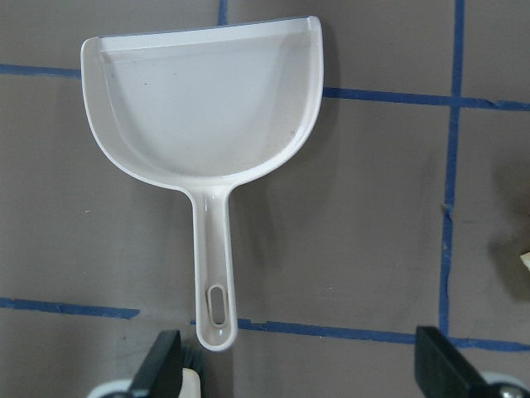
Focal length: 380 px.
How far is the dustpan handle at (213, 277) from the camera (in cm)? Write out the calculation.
True size ≈ 12.9 cm
Opposite edges: (209, 189), (218, 350)
Size in the image = √((218 - 209)² + (350 - 189)²) = 161 px
Distance = focal length × true size / size in the image = 380 × 12.9 / 161 = 30.4 cm
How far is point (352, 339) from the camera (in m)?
0.385
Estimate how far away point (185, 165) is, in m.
0.387
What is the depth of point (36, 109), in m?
0.393
